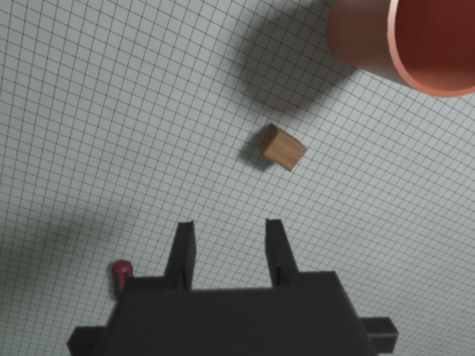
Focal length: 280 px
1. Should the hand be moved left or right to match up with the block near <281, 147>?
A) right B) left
A
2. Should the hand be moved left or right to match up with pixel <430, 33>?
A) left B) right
B
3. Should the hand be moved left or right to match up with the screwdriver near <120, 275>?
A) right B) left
B
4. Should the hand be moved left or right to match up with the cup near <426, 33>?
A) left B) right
B
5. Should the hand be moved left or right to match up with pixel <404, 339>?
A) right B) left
A
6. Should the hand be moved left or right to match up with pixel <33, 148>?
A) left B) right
A
